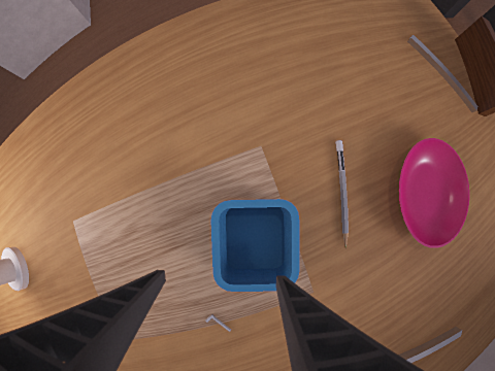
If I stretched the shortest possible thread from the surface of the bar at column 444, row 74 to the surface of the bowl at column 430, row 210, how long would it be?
15.3 centimeters.
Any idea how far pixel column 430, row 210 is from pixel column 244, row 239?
28.6 centimeters.
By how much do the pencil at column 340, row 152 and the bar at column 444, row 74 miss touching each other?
27.6 centimeters.
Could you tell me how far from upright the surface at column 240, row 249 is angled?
90°.
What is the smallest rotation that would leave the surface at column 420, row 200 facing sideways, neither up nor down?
90°.
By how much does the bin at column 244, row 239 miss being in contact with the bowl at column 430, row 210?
14.4 centimeters.
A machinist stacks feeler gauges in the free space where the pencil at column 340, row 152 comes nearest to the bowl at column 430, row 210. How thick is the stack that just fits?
7.1 centimeters.
